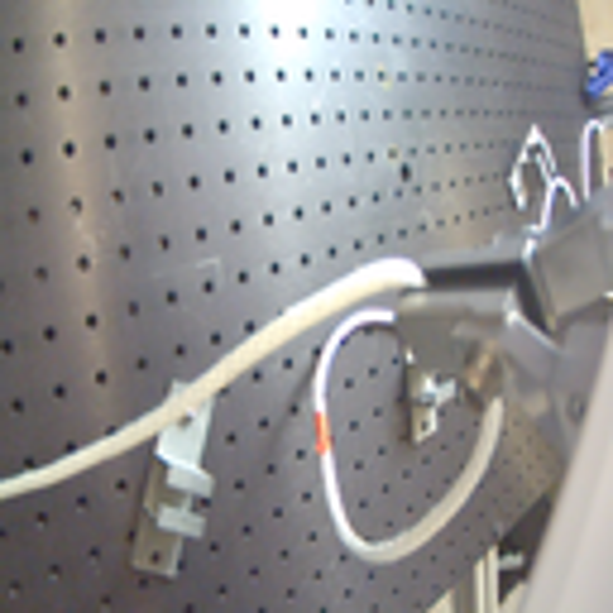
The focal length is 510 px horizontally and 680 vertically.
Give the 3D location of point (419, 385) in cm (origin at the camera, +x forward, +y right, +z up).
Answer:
(39.9, 8.7, -4.6)

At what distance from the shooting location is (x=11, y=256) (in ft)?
0.775

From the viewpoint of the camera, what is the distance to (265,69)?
328 mm

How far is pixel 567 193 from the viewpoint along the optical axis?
58.5cm

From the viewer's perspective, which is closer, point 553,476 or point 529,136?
point 529,136

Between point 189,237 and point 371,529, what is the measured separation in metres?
0.222

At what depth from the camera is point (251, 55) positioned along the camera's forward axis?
0.322 meters

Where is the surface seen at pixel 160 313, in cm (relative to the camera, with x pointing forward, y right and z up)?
(28.7, -8.8, -0.1)

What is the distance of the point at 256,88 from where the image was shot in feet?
1.062

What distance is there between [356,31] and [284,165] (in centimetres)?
11.5

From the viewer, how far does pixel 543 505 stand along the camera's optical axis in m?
1.407

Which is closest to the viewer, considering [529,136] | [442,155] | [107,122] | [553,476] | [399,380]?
[107,122]

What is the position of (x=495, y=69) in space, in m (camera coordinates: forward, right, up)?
(0.494, 0.199, 0.195)

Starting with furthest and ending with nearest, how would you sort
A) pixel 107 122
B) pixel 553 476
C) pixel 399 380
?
pixel 553 476
pixel 399 380
pixel 107 122

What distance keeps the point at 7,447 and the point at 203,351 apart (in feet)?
0.411

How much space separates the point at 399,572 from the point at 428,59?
0.342 m

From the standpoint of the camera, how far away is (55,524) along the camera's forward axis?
248mm

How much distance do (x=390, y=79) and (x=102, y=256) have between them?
255 millimetres

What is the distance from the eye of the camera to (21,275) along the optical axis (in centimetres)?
23.9

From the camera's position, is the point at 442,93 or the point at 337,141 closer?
the point at 337,141

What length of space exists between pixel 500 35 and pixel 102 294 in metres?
0.462

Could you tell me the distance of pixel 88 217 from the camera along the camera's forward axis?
0.261 meters

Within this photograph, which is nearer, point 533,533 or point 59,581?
point 59,581
